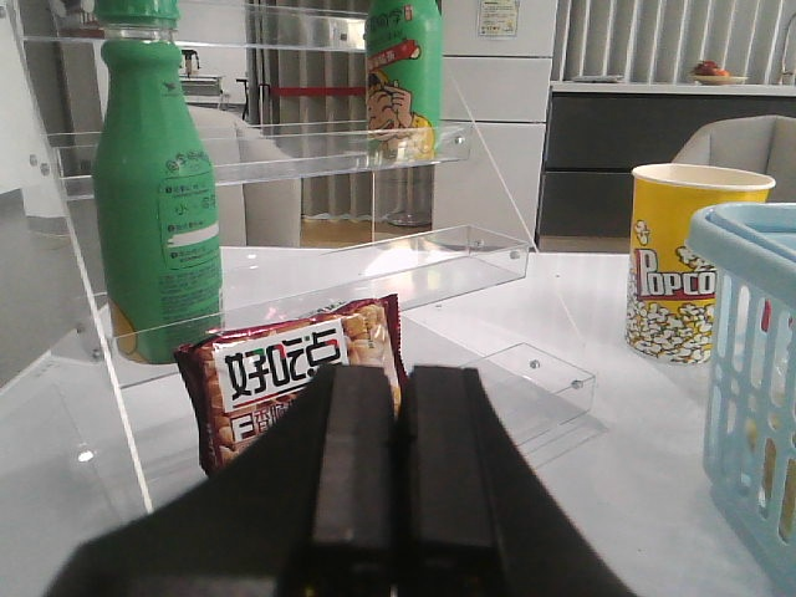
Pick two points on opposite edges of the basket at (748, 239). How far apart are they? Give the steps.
Real size ≈ 20.7 cm
Edges: (741, 203), (741, 537)
Apparent size = 537 − 203 = 334 px
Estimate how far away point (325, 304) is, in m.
0.40
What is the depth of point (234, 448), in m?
0.33
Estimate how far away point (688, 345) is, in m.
0.58
